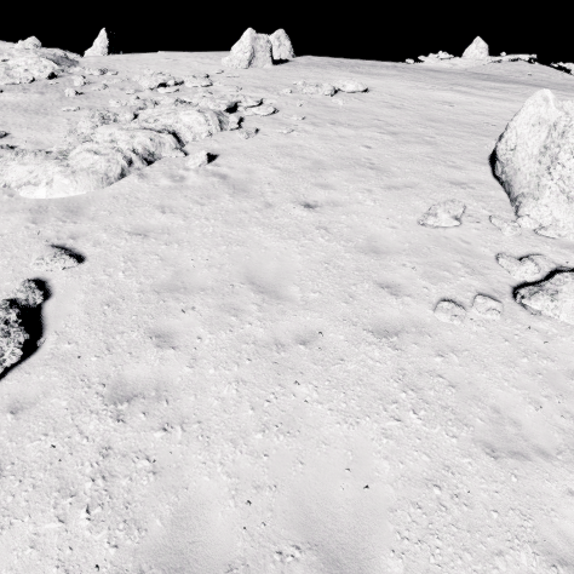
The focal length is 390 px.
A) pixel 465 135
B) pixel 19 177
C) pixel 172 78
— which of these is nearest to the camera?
pixel 19 177

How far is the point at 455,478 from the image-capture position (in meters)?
4.91

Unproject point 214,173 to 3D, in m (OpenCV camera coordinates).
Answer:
(-2.11, -3.35, 11.07)

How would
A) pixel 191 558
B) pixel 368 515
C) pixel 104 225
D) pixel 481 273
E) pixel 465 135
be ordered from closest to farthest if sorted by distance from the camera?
pixel 191 558
pixel 368 515
pixel 481 273
pixel 104 225
pixel 465 135

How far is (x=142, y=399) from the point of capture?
18.6 ft

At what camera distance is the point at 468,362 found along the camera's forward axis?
6110 mm

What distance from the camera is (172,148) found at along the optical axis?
12.2m

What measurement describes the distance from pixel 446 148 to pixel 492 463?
10.4m

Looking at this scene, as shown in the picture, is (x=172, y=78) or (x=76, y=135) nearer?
(x=76, y=135)

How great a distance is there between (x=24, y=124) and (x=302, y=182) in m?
11.9

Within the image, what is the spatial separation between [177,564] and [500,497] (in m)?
3.70

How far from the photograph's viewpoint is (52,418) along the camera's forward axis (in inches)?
214

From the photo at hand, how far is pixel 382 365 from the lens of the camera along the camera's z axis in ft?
19.9

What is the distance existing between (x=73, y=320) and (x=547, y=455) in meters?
7.34

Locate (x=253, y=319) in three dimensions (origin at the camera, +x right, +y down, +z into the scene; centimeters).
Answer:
(-58, 53, 677)

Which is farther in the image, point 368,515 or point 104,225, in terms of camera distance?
point 104,225

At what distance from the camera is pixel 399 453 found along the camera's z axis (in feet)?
16.8

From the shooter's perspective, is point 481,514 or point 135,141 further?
point 135,141

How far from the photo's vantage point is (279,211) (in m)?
9.40

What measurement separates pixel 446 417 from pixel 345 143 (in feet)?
32.8

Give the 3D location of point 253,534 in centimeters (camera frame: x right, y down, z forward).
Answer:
(-37, 270, 451)

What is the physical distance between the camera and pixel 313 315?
6.83 metres

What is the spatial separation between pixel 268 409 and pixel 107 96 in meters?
18.8
